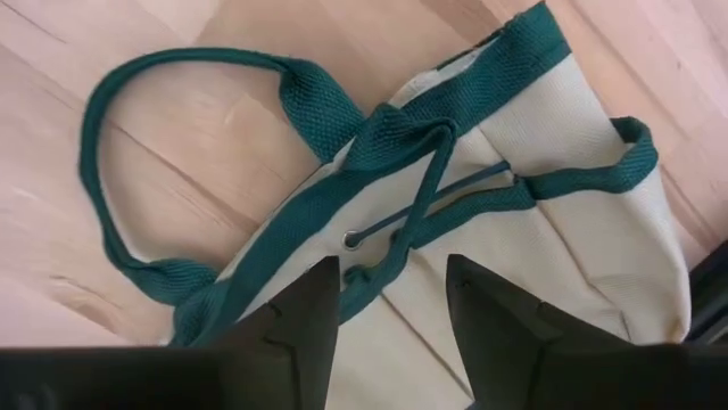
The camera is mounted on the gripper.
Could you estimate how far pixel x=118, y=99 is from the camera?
155 millimeters
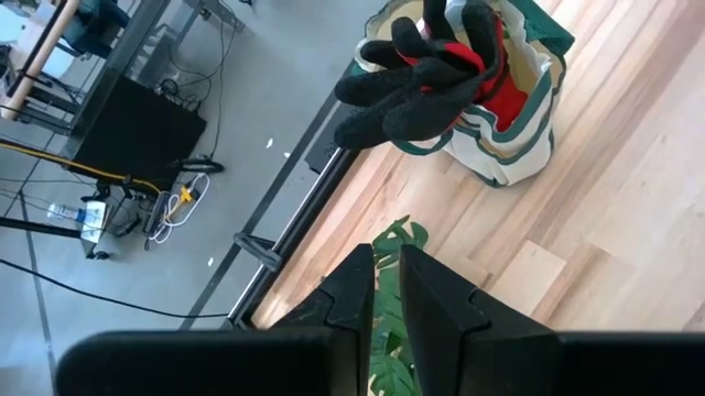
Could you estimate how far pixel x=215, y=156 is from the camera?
2180 millimeters
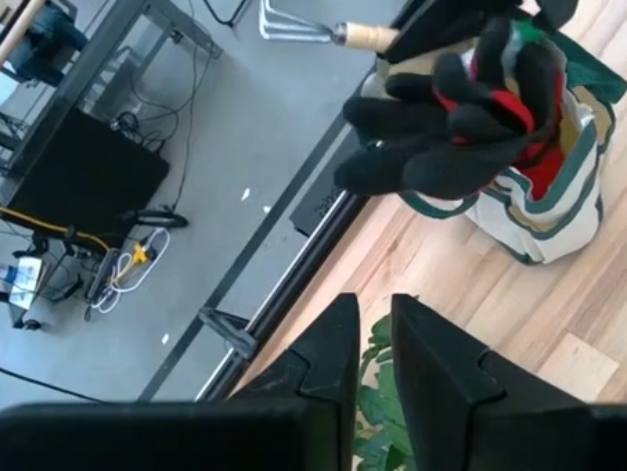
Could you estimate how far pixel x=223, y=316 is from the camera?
557 millimeters
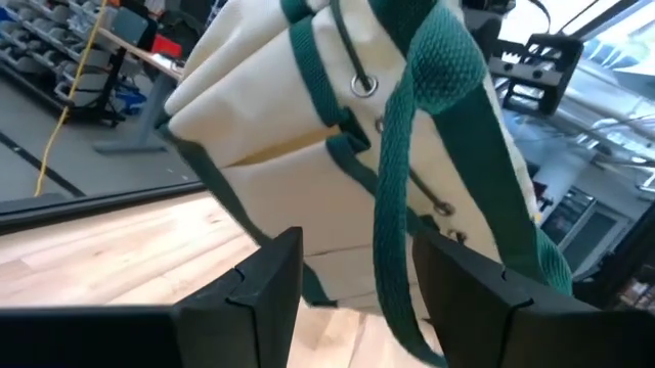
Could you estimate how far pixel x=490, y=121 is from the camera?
112 millimeters
